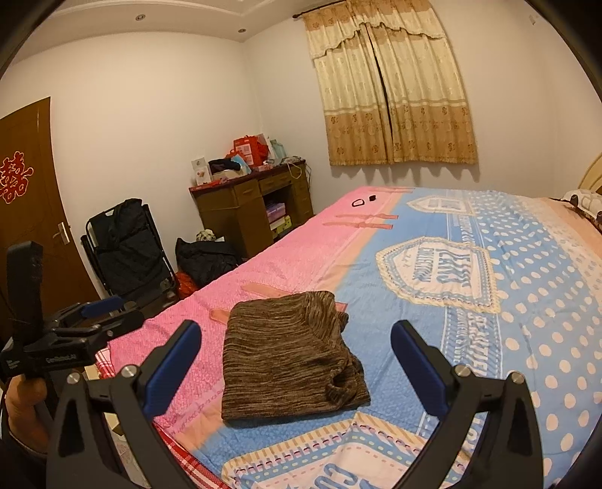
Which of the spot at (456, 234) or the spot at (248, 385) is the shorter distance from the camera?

The spot at (248, 385)

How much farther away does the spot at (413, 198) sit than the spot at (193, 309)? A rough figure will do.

Approx. 544 mm

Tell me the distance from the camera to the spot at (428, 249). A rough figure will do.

Approx. 591 mm

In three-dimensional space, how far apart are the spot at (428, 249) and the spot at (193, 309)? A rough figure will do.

Approx. 667 mm

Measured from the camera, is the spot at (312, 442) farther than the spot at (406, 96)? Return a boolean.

False

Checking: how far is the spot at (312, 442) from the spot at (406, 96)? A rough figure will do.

Approx. 2406 mm

